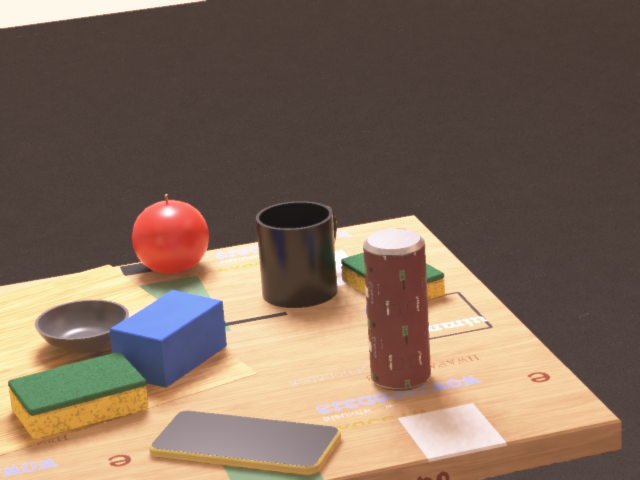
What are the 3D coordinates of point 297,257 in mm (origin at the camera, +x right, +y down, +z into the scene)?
(-22, 17, 1700)

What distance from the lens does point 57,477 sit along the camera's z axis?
144.1cm

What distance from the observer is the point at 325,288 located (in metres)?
1.723

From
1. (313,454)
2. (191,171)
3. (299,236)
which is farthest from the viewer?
(191,171)

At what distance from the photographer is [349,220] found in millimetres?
4205

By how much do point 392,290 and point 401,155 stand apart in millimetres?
3116

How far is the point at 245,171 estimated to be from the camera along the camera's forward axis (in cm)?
456.8

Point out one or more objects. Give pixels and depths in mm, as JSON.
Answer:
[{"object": "mug", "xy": [297, 254], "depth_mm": 1698}, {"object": "can", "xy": [397, 309], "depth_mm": 1510}]

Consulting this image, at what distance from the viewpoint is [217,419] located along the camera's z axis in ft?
4.918

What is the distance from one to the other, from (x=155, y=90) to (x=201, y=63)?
282 mm

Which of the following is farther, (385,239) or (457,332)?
(457,332)

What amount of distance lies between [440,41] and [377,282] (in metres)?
4.124

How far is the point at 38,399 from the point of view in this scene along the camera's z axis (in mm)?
1508

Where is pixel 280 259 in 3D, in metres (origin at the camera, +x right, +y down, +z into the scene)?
(-0.038, 0.019, 1.704)

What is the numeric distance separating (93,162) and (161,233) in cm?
297.2

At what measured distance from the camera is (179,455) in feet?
4.761

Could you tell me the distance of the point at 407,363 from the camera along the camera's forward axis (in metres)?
1.530

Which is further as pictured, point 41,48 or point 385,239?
point 41,48
